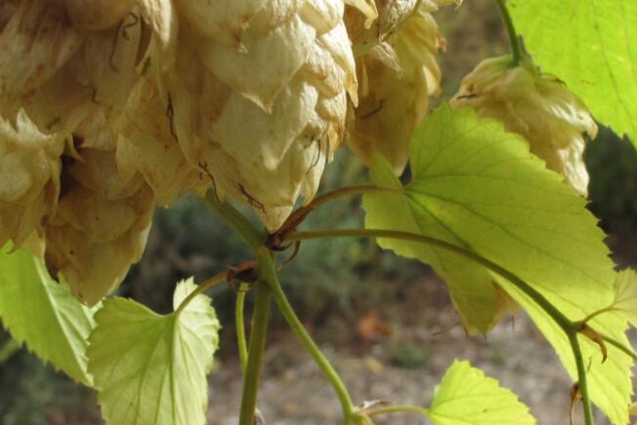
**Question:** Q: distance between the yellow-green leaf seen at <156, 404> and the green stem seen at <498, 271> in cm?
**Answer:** 6.8

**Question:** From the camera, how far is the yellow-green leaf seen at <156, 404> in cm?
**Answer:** 30.4

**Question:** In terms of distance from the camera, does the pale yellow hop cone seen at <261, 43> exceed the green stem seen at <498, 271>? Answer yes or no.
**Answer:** no

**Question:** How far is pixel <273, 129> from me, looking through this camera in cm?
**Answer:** 21.3

